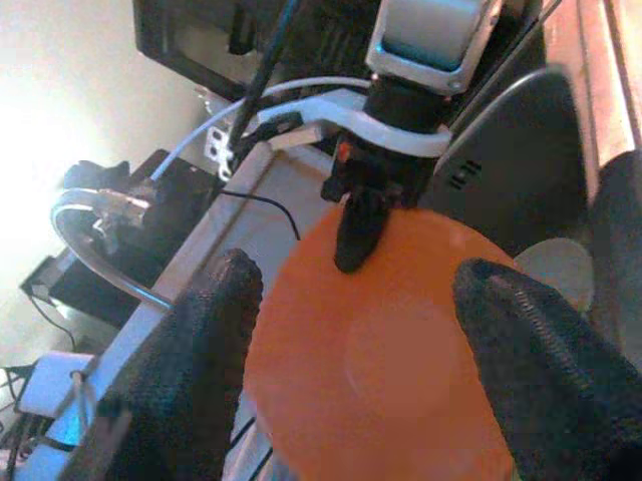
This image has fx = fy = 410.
> Could you estimate how much farther the spot at <214, 234> is from the camera than the spot at <487, 157>?
[A] 4.3 inches
[B] 6.7 inches
[C] 1.8 inches
[D] 2.7 inches
B
> Which is closest to the camera between the spot at <475, 94> and the spot at <296, 267>?
[A] the spot at <296, 267>
[B] the spot at <475, 94>
A
> how far is the spot at <465, 263> from the spot at <475, 94> in real life
[A] 174.8 inches
[B] 80.7 inches
[C] 37.2 inches
[D] 17.2 inches
D
> From where this photo was taken, how far away is the spot at <465, 263>?
[A] 1.9 inches
[B] 3.8 inches
B
